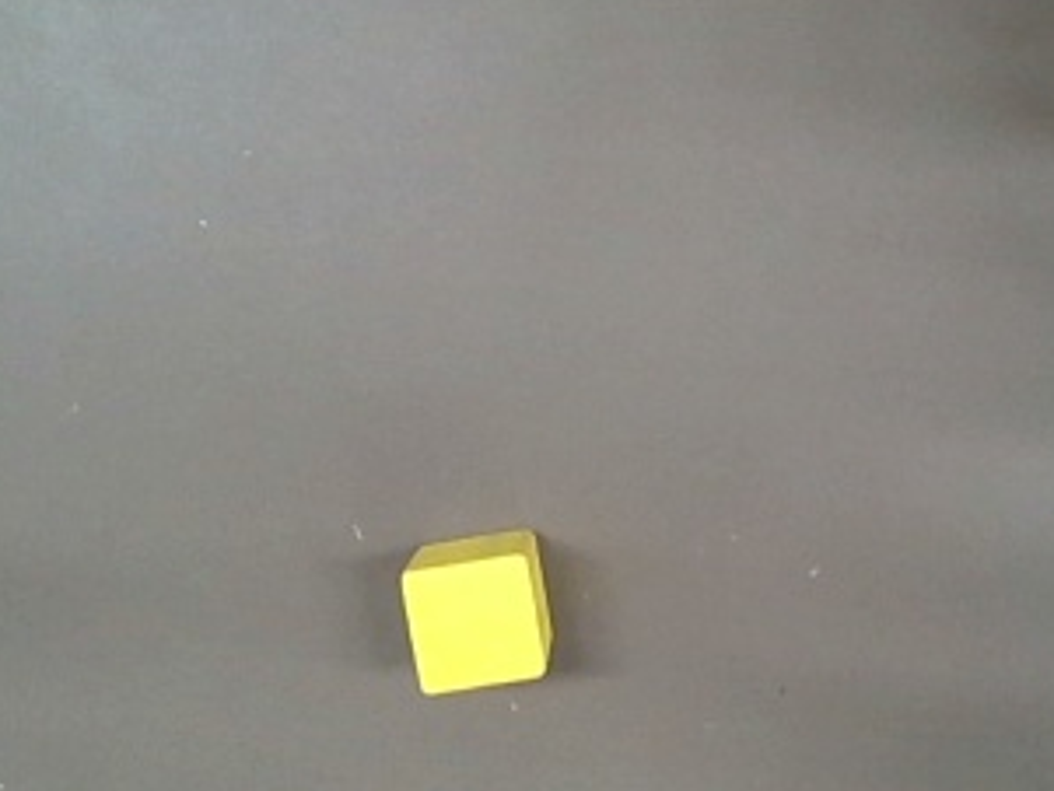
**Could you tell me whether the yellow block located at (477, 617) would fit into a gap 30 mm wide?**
no

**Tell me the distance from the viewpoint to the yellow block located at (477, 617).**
51.6 cm

